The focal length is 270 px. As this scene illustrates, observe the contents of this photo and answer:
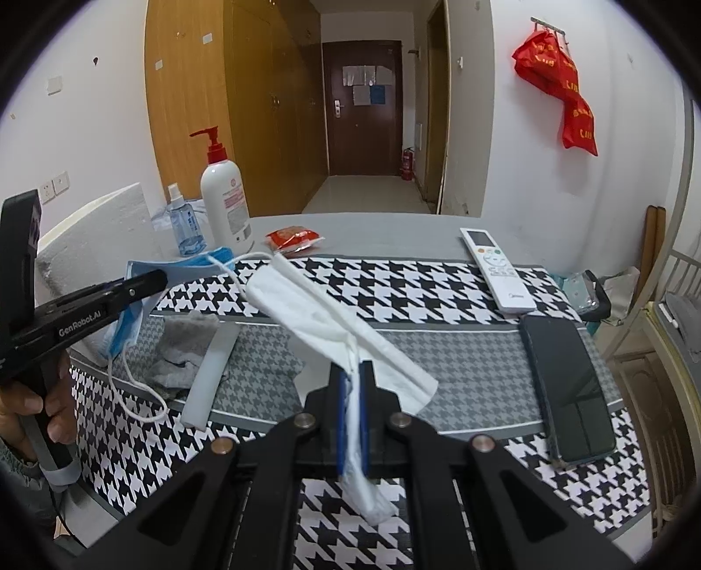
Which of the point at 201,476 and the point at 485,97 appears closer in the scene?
the point at 201,476

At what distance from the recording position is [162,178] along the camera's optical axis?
126.1cm

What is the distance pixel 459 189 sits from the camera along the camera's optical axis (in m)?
1.474

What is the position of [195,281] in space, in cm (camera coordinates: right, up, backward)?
(-22.2, 2.4, -33.6)

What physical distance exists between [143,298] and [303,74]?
9.543 feet

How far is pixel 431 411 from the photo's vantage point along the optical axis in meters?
0.185

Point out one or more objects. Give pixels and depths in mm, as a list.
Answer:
- remote [495,272]: 287 mm
- grey cloth [184,350]: 222 mm
- white folded mask [306,316]: 134 mm
- blue mask [189,267]: 175 mm
- pump bottle [223,205]: 316 mm

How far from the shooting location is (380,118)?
2.992m

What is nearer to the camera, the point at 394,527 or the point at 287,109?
the point at 394,527

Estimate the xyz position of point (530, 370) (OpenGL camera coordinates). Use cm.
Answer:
(16.6, -6.7, -20.1)

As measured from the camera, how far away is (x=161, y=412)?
0.181 metres

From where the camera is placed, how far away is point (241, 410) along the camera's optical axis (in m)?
0.190

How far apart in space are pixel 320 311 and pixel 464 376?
0.475 ft

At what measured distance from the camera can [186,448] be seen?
6.23 inches

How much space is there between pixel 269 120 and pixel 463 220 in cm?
170.8

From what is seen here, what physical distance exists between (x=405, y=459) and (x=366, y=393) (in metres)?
0.030

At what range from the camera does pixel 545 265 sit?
126.8 centimetres

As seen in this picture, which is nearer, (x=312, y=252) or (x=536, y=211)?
(x=312, y=252)
